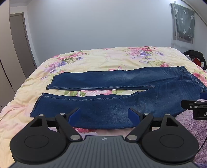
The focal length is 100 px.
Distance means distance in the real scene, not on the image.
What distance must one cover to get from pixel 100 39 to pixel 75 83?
6.090 feet

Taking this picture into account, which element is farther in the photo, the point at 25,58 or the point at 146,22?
the point at 25,58

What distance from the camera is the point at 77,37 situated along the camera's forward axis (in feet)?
6.765

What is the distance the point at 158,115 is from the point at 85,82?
40.8cm

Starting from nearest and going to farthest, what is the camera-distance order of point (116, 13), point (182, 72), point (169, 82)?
point (169, 82) < point (182, 72) < point (116, 13)

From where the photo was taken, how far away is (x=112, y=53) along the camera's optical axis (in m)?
0.911

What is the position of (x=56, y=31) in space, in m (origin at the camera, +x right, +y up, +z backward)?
(-1.217, 1.427, -1.965)

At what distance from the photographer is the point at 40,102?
0.376 m

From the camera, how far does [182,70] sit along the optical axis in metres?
0.516

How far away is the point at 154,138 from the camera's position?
55mm

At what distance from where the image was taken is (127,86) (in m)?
0.478

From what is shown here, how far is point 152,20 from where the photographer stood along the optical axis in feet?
5.245

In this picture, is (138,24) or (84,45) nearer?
(138,24)

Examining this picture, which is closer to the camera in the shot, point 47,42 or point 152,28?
point 152,28

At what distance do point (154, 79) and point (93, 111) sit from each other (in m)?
0.384

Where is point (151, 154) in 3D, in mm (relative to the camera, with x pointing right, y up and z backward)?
(29, -41, -41)

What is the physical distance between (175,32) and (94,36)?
209.6 cm

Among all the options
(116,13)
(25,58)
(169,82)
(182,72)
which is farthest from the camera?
(25,58)

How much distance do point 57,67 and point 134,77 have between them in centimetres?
65.5

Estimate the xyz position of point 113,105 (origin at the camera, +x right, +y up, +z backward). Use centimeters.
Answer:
(4.0, -7.8, -38.0)

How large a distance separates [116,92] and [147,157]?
0.423 meters

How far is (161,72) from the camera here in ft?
1.829

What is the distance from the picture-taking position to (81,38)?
2.063 meters
